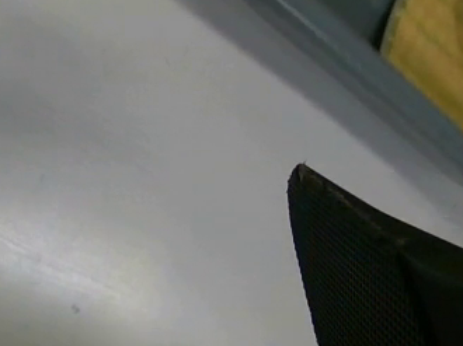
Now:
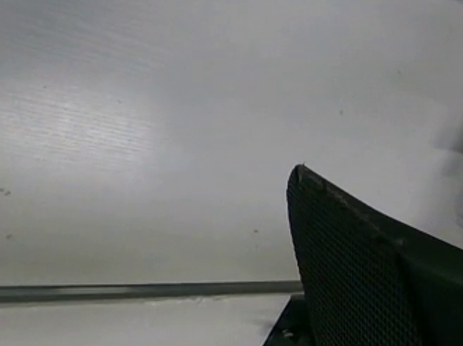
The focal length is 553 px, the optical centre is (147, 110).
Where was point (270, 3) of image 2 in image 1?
hidden
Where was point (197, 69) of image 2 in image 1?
[247, 236]
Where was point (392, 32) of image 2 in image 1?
hidden
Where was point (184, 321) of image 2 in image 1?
out of view
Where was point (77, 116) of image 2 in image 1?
[150, 256]
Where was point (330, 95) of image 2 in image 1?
hidden
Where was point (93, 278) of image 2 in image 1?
out of view
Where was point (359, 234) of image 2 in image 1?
on the gripper
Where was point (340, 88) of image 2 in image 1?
hidden
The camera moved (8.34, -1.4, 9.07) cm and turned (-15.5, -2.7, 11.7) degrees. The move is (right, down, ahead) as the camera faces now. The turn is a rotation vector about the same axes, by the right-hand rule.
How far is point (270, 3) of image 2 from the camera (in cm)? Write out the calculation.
Same point in image 1: hidden, so can't triangulate
Depth ≈ 41.0 cm
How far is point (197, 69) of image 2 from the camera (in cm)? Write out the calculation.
Same point in image 1: (247, 236)
Lens distortion: small
Without the rotation = (247, 236) rotated by (15.5, 2.7, -11.7) degrees = (280, 61)
Disparity in x = 280 − 197 = 83 px
Pixels from centre = 280 − 147 = 133 px
Depth = (focal length × move right − pixels from centre × move ahead) ÷ disparity = (553 × 8.34 − 133 × 9.07) ÷ 83 = (4612.02 − 1206.31) ÷ 83 = 3405.71 ÷ 83 = 41.0 cm
